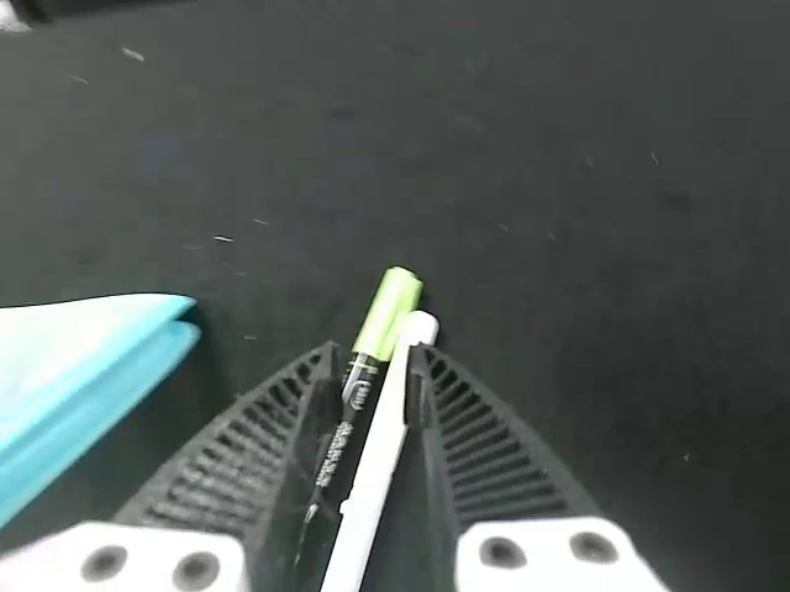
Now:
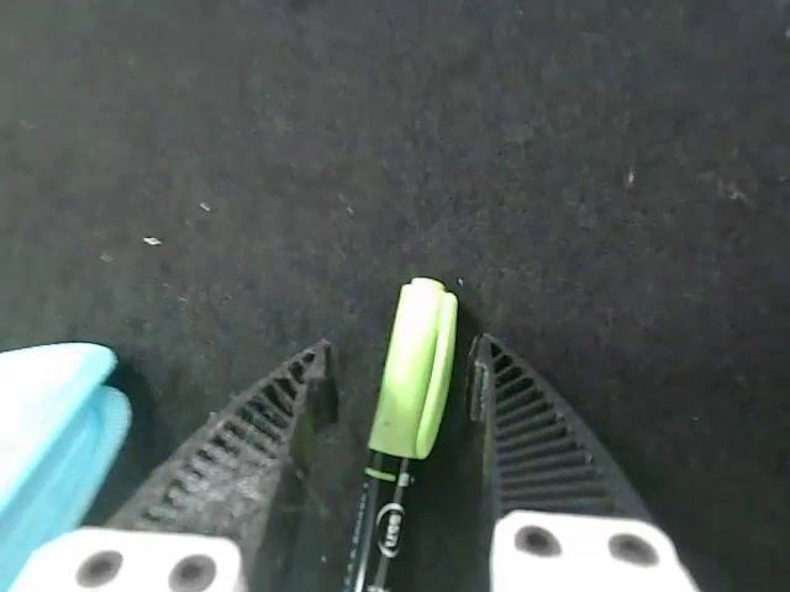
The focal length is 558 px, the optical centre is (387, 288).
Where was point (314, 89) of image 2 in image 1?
[336, 157]
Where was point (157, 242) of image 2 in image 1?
[225, 239]
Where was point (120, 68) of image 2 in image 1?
[208, 134]
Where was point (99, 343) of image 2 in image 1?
[177, 297]
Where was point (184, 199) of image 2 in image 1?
[245, 214]
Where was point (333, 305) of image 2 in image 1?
[335, 277]
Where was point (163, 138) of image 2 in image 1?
[234, 178]
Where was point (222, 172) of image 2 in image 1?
[272, 200]
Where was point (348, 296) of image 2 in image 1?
[345, 272]
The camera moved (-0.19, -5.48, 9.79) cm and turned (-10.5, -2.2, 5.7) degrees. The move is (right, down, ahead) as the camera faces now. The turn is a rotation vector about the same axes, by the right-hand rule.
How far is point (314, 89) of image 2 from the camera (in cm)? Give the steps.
Match in image 1: (336, 157)
Lens distortion: small
With the camera's turn undone = (336, 157) rotated by (10.5, 2.2, -5.7) degrees = (336, 49)
Disparity in y = 49 − 89 = -40 px
Pixels from centre = 49 − 288 = -239 px
Depth = (focal length × move down − pixels from centre × move ahead) / disparity = (558 × (-5.48) − (-239) × 9.79) / (-40) = (-3057.84 − (-2339.81)) / (-40) = -718.03 / (-40) = 18.0 cm
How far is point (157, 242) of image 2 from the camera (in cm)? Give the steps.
Match in image 1: (225, 239)
Lens distortion: small
With the camera's turn undone = (225, 239) rotated by (10.5, 2.2, -5.7) degrees = (234, 150)
Disparity in y = 150 − 242 = -92 px
Pixels from centre = 150 − 288 = -138 px
Depth = (focal length × move down − pixels from centre × move ahead) / disparity = (558 × (-5.48) − (-138) × 9.79) / (-92) = (-3057.84 − (-1351.02)) / (-92) = -1706.82 / (-92) = 18.6 cm
